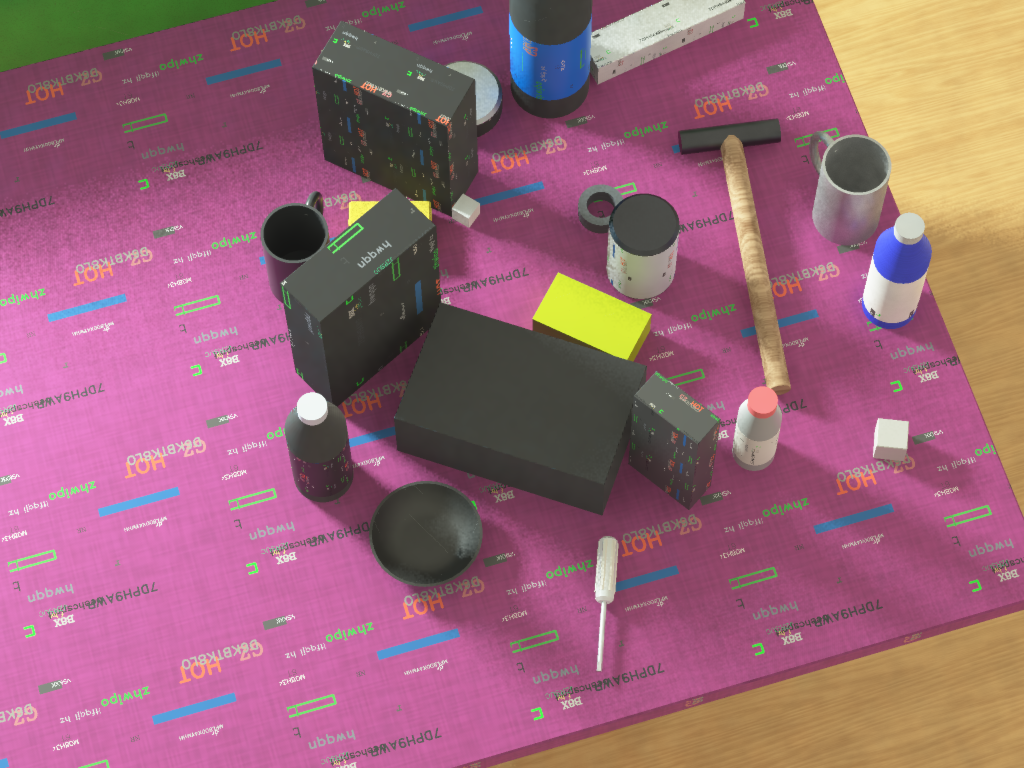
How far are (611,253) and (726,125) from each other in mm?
228

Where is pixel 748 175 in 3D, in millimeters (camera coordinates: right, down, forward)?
(258, -228, 3085)

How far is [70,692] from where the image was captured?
2.862m

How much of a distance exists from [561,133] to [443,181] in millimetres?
179

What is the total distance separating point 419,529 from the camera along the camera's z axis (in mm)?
2929

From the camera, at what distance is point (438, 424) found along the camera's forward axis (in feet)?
9.481

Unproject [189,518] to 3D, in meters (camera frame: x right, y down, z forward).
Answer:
(-0.335, 0.140, 2.940)

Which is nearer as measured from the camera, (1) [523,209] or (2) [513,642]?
(2) [513,642]

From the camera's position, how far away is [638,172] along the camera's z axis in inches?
122.30

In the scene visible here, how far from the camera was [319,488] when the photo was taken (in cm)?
291.2

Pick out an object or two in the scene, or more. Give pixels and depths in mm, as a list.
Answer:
- bottle (897, 273): 2910 mm
- hammer (747, 230): 3047 mm

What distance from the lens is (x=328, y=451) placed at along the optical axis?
2.835 meters

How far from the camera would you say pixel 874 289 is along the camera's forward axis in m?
2.968

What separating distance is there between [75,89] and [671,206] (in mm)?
695

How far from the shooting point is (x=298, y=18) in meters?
3.191

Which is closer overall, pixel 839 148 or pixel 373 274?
pixel 373 274

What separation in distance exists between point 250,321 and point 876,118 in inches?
56.72
